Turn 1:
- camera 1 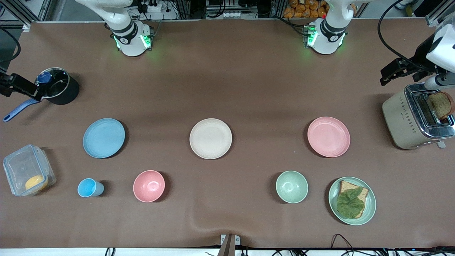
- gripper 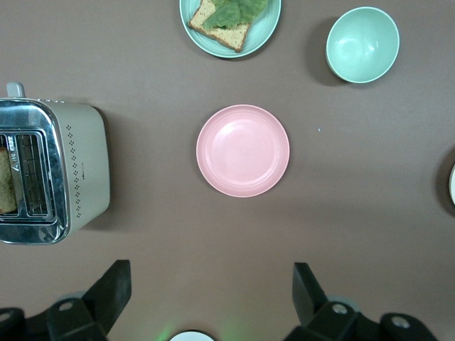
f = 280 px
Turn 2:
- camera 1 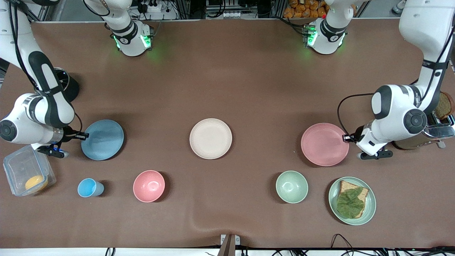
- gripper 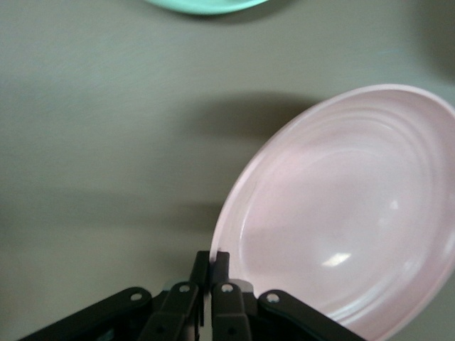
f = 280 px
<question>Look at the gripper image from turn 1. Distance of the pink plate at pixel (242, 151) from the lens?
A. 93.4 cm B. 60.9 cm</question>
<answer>B.</answer>
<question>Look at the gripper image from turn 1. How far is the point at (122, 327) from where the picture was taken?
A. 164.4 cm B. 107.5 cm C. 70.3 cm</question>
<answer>C.</answer>
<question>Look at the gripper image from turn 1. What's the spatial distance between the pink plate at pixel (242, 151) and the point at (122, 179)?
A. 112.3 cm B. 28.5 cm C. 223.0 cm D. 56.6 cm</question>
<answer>B.</answer>
